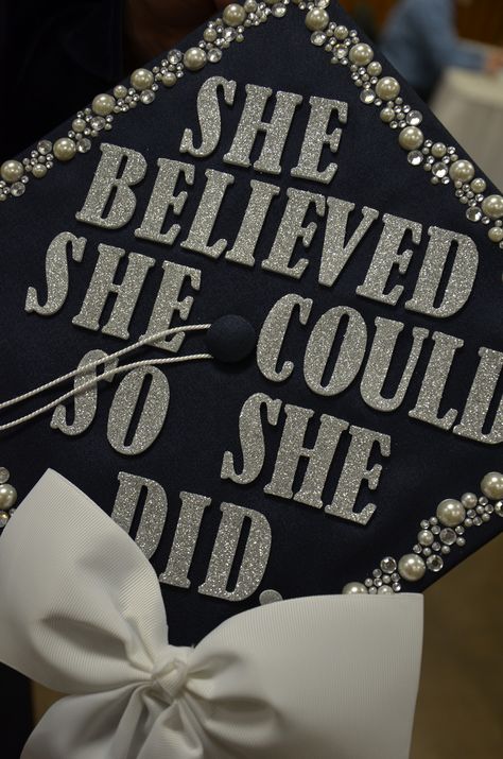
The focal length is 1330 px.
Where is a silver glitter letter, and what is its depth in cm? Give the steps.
Position in the image: (229, 551)
Opposite edges: (226, 600), (249, 509)
Size in pixels = √((249 − 226)² + (600 − 509)²) = 94 px
Real size ≈ 4.3 cm
Distance from the camera = focal length × real size / size in pixels = 1330 × 4.3 / 94 = 60.8 cm
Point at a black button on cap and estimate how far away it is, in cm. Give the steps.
Position in the image: (230, 339)
Opposite edges: (206, 343), (256, 334)
Size in pixels = √((256 − 206)² + (343 − 334)²) = 51 px
Real size ≈ 2.3 cm
Distance from the camera = focal length × real size / size in pixels = 1330 × 2.3 / 51 = 60.0 cm
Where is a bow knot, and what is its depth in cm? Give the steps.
Position in the image: (171, 672)
Opposite edges: (163, 700), (179, 647)
Size in pixels = √((179 − 163)² + (700 − 647)²) = 55 px
Real size ≈ 2.4 cm
Distance from the camera = focal length × real size / size in pixels = 1330 × 2.4 / 55 = 58.0 cm
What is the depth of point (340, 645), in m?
0.561
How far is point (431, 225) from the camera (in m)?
0.611
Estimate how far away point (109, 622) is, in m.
0.568
